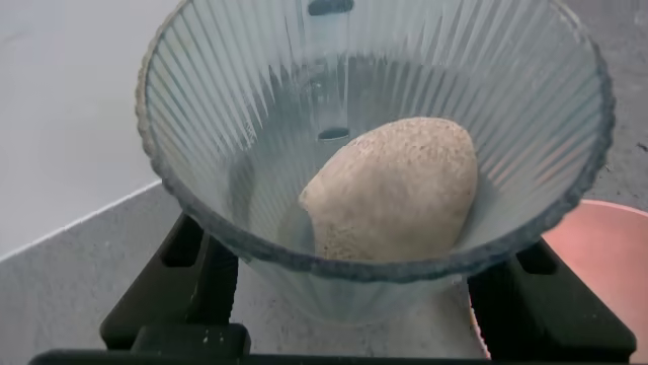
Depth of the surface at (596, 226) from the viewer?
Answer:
approximately 9 inches
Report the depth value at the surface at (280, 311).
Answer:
approximately 12 inches
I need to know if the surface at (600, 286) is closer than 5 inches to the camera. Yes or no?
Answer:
no
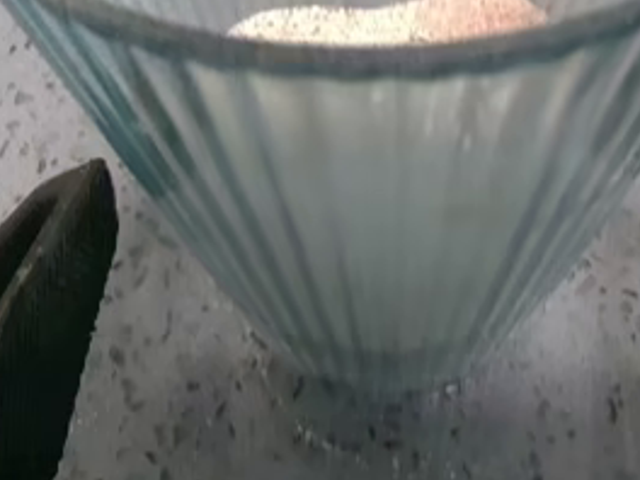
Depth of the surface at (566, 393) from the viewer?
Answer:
approximately 6 inches
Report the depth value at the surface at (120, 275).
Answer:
approximately 6 inches
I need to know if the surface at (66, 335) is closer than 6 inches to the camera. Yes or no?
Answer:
yes
